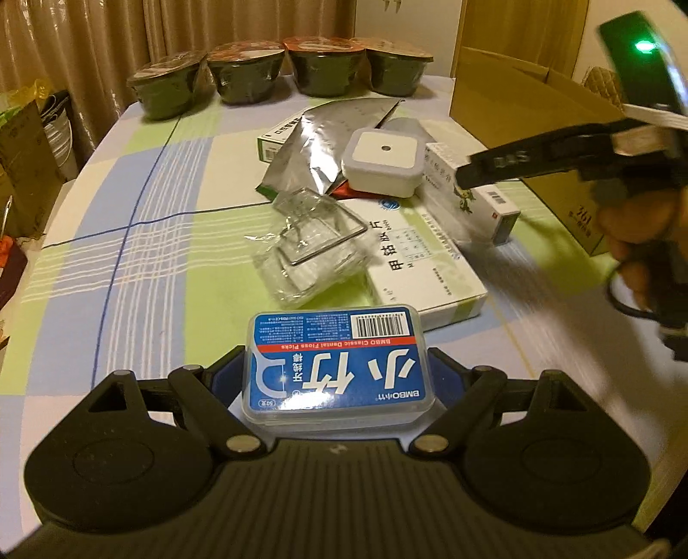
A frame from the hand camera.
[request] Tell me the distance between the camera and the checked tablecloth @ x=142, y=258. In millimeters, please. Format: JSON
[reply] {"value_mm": 237}
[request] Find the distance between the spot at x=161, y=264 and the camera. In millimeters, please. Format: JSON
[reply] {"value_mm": 234}
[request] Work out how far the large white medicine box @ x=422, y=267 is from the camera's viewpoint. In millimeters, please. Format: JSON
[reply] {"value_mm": 206}
